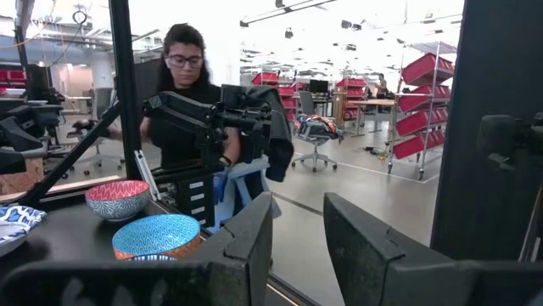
> What distance is the spot at pixel (265, 46) from the camera at?
~16.7 feet
> what's the real distance the spot at pixel (225, 56) to the spot at pixel (95, 274)
~16.2 feet
> Of the spot at pixel (339, 225) and the spot at pixel (129, 131), which has the smaller depth?
the spot at pixel (339, 225)
> Going by depth from the camera, is the spot at pixel (225, 56) the nearer one relative to the spot at pixel (95, 274)?
nope
> From where this photo was taken, how far away is the spot at pixel (424, 71)?
~11.4 feet
> Estimate the distance that separates the spot at pixel (424, 71) and the spot at pixel (129, 131).
~12.2 feet
